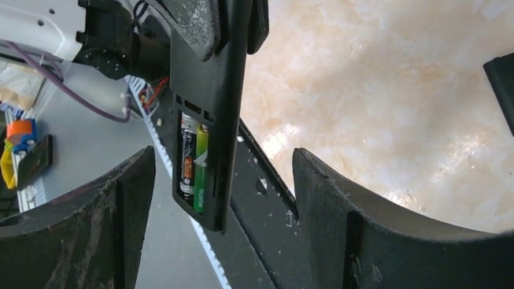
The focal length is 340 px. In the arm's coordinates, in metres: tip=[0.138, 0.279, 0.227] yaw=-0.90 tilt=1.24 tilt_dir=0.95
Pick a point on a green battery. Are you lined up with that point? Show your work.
Green battery: at (203, 132)
Going straight down, the gripper lands at: (223, 154)
Offset right in the image ~ 0.001 m
Offset up in the image ~ 0.007 m
Image right, in the arm's axes = (cos(yaw), sin(yaw)) = (cos(-0.90), sin(-0.90)) = (0.622, -0.783)
Image up, in the arm's axes = (-sin(yaw), cos(yaw)) = (0.783, 0.622)
Move = offset right * image right + offset up * image up = 0.001 * (0.622, -0.783) + 0.007 * (0.783, 0.622) = (0.006, 0.004) m
New position = tip + move = (0.138, 0.279) + (0.006, 0.004) = (0.144, 0.283) m
Length of the move = sqrt(0.006**2 + 0.004**2) = 0.007 m
Lined up (within 0.02 m)? 0.007 < 0.02, so yes
